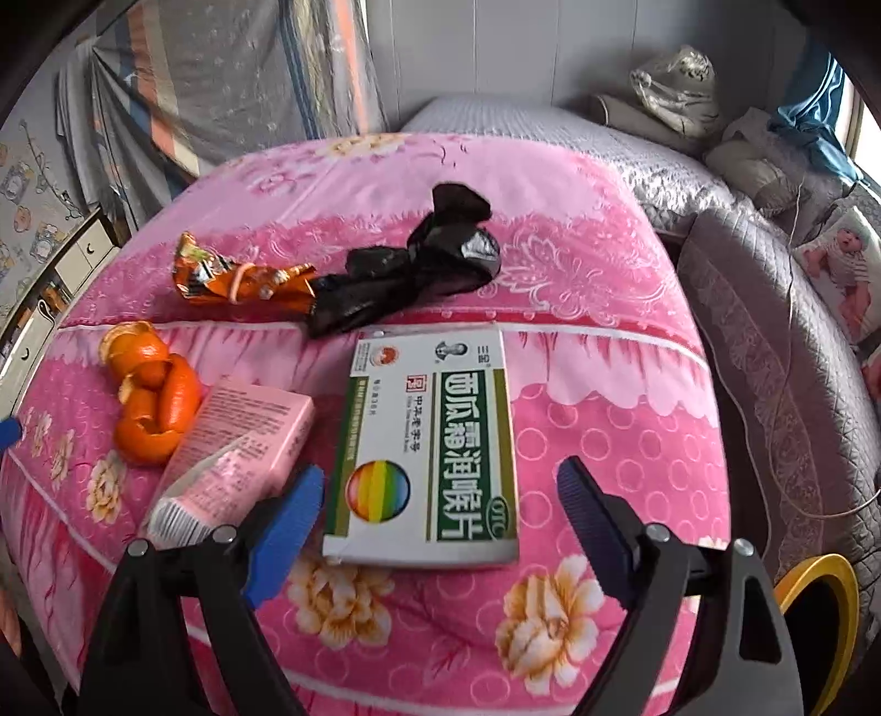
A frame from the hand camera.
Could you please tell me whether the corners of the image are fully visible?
No, the upper corners are darkened by a curved black border.
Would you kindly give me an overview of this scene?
A two-fingered gripper is reaching over a surface covered with a pink floral cloth, in what looks like a bedroom. On the cloth are a boxed medicine, a pink carton, some orange peel, a crumpled orange wrapper and a black plastic bag. Behind it are grey quilted covers, a striped curtain and a pale panelled wall.
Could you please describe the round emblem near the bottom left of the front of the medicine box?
It is a circle filled with rainbow-coloured stripes.
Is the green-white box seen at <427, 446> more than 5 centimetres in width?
Yes
